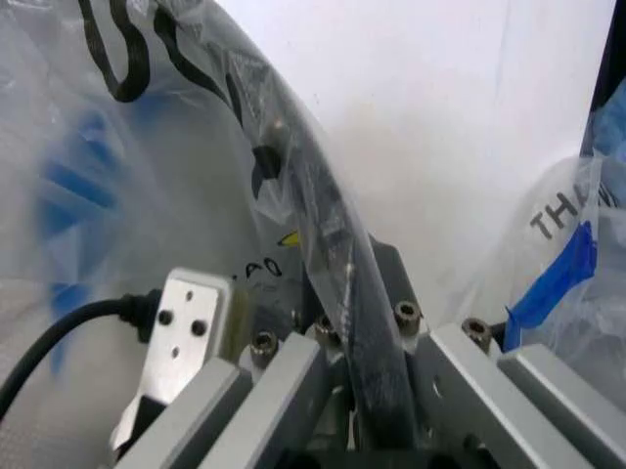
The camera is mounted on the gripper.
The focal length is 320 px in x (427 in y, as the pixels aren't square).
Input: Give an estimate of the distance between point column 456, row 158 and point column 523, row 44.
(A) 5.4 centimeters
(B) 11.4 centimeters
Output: B
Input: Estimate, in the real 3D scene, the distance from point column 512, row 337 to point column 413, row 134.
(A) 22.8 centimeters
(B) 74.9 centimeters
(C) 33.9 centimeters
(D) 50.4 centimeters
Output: A
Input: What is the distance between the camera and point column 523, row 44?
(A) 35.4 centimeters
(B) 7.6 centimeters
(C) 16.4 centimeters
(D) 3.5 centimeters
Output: A
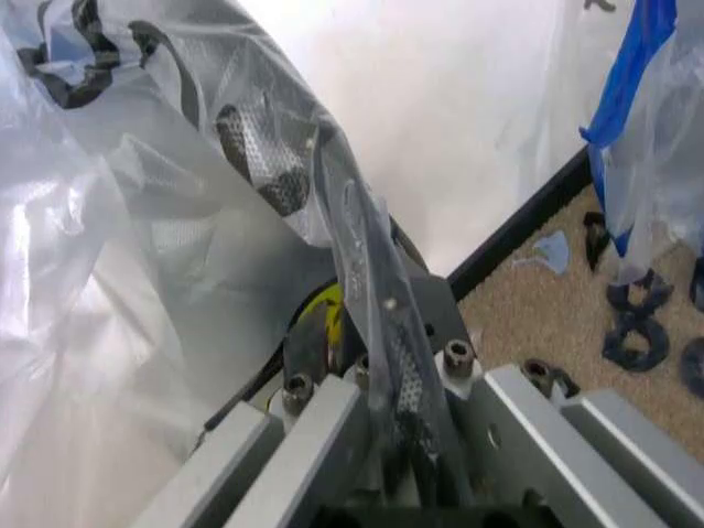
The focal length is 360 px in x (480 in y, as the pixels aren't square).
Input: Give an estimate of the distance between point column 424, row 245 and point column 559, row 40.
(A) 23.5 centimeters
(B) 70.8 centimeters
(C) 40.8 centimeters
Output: A
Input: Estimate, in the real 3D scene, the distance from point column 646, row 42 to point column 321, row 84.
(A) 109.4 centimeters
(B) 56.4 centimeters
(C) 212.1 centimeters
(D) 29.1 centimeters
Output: D
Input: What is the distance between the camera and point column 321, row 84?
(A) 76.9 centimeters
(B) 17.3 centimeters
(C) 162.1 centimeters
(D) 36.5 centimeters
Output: D
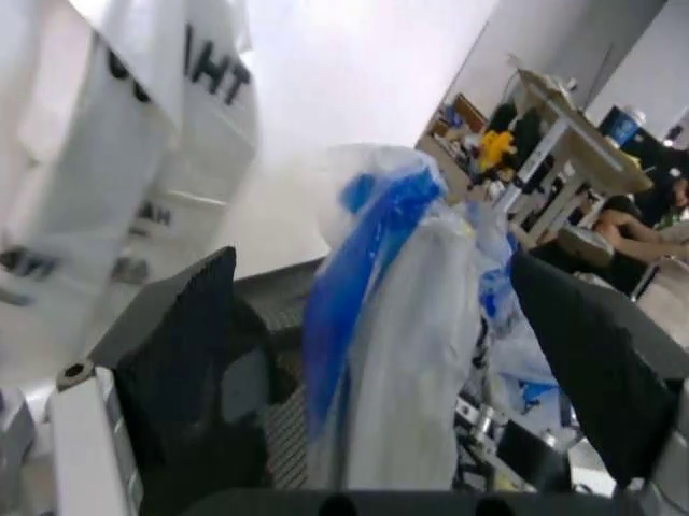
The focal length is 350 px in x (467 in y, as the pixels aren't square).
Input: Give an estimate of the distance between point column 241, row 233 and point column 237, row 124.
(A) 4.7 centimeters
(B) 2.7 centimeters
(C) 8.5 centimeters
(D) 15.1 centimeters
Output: D
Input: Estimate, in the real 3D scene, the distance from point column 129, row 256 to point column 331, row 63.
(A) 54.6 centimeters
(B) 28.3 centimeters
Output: B
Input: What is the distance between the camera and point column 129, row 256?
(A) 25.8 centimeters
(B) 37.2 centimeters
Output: B
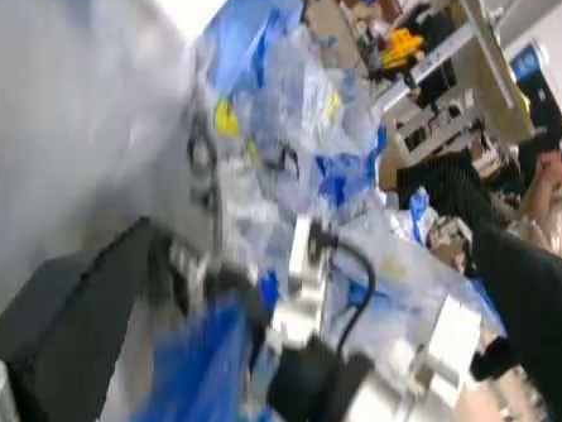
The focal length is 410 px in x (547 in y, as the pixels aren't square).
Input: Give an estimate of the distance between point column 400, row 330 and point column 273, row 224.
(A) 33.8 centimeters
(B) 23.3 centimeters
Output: A
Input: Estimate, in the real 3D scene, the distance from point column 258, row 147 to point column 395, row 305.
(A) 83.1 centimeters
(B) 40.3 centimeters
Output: B
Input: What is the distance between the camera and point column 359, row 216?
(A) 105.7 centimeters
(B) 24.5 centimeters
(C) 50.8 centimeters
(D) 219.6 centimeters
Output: A
